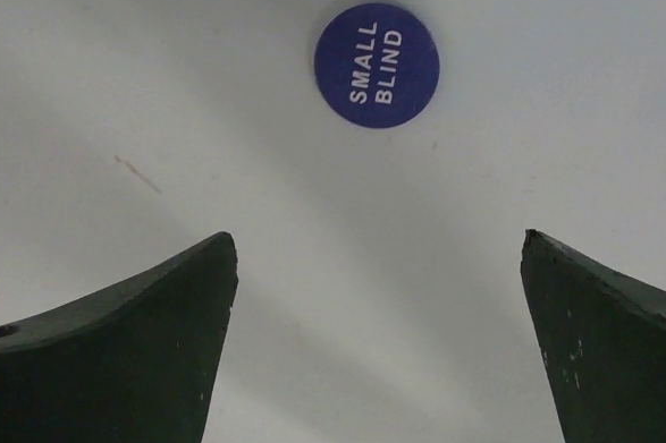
Would the blue disc go between two walls 2.6 centimeters apart?
(A) Yes
(B) No
B
So how far away from us is the blue disc in this picture?
(A) 12.6 centimeters
(B) 18.3 centimeters
(C) 26.6 centimeters
(D) 8.7 centimeters
B
